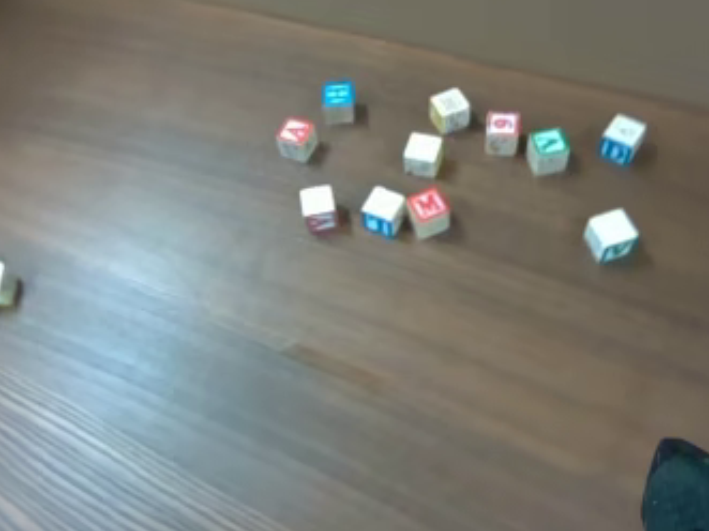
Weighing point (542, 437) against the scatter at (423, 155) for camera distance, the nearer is point (542, 437).
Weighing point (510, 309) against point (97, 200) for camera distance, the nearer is point (510, 309).
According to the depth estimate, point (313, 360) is 60.1 centimeters from the camera.
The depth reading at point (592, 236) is 61.6 centimeters.
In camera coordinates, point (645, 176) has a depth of 66.2 centimeters.
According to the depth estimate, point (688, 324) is 58.9 centimeters from the camera.
